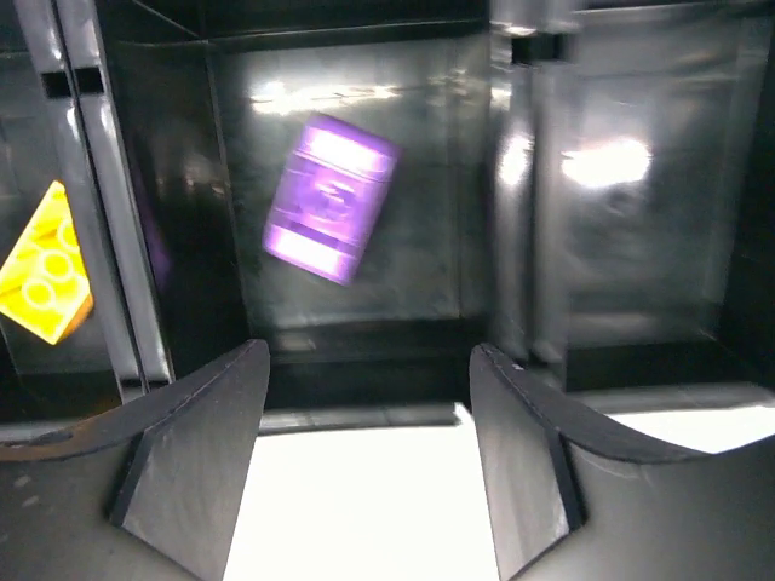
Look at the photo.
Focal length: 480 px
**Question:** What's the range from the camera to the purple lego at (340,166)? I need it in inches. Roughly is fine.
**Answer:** about 7in

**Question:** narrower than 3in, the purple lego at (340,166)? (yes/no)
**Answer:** yes

